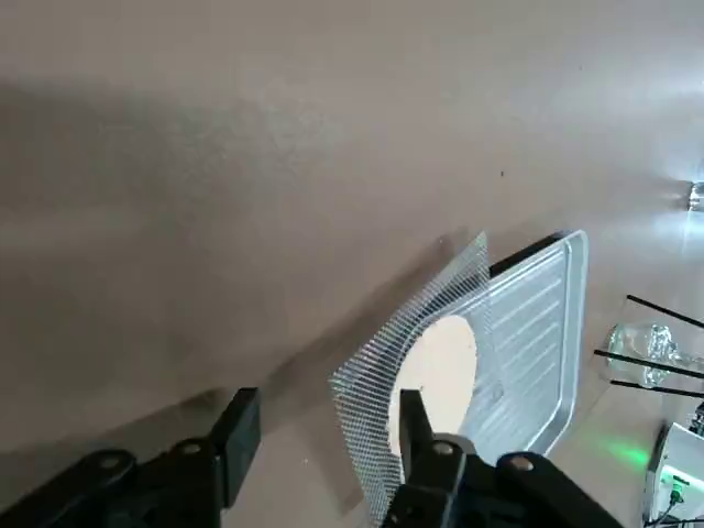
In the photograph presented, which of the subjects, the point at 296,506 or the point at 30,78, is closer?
the point at 30,78

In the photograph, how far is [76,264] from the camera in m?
0.118

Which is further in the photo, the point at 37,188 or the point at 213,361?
the point at 213,361

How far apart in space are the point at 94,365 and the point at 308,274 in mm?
82

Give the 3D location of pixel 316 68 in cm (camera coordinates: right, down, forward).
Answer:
(-1.4, -7.7, 16.2)

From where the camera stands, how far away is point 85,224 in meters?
0.118

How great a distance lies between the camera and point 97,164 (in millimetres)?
117

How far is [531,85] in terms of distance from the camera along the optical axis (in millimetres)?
280

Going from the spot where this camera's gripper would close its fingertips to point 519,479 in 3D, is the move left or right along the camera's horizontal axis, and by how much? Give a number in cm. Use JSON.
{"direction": "right", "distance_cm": 4.5}

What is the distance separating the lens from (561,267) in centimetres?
36.2

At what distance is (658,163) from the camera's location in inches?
21.53

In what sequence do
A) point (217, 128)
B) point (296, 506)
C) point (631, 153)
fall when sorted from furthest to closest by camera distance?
point (631, 153), point (296, 506), point (217, 128)

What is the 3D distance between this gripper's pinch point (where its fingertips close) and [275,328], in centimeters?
3.8

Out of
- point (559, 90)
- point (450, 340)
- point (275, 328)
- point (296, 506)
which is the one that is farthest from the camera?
point (559, 90)

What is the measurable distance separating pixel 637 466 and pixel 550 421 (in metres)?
0.572

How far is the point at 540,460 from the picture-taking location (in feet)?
0.325

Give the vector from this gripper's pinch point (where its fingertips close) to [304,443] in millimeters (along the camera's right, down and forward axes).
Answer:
(-14, 27, 33)

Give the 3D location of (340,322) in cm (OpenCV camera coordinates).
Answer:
(-0.6, 2.4, 19.3)

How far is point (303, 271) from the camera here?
0.174 metres

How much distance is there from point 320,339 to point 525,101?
210 mm

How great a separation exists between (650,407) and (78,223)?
97.6cm

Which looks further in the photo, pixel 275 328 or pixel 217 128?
pixel 275 328

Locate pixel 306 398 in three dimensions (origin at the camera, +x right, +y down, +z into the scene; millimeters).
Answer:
(-21, 56, 186)

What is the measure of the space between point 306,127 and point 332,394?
0.117 metres

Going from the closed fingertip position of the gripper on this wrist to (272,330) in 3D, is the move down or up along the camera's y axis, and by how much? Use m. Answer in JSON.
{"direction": "up", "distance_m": 0.027}

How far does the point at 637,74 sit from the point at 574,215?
0.607ft

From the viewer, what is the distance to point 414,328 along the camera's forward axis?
21.3 centimetres
